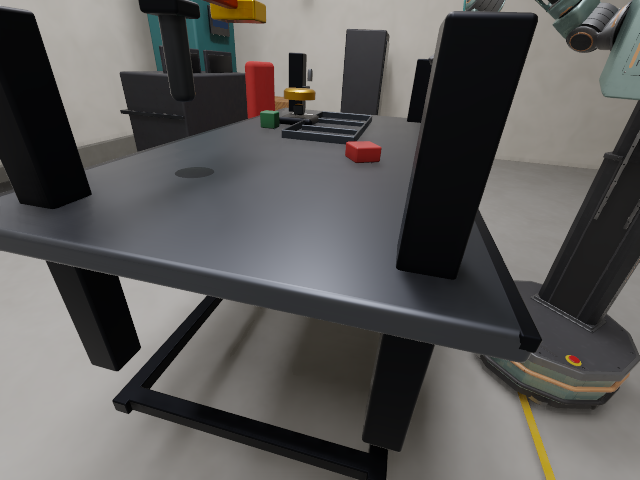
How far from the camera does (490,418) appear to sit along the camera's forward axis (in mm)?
1198

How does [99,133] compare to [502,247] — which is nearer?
[502,247]

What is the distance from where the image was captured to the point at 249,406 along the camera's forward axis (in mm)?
1194

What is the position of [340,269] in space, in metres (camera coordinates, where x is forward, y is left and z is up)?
(0.476, -0.031, -0.045)

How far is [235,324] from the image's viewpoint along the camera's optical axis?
1.561m

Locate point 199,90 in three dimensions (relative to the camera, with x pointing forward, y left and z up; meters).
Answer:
(2.618, 1.003, 1.244)

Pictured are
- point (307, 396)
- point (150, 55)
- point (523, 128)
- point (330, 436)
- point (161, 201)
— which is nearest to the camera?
point (161, 201)

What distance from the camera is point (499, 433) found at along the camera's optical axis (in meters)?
1.150

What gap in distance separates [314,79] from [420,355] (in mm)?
5235

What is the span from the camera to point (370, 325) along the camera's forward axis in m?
0.422

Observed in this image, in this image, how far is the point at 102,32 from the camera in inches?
139.97

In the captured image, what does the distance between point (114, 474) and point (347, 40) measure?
446.8 cm

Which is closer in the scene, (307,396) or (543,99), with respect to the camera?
(307,396)

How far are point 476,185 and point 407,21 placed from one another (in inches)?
198.87

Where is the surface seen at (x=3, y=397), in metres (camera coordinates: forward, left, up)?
(1.178, 1.185, -0.589)

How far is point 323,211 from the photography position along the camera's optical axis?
0.662 m

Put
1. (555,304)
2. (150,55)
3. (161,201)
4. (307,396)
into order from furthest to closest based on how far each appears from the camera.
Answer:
(150,55) > (555,304) > (307,396) > (161,201)

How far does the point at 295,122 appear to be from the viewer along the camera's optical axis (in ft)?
5.102

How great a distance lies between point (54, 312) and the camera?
1.572 m

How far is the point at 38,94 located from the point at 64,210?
0.674ft

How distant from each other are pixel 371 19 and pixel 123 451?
530.4 centimetres

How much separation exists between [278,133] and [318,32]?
423.4 cm
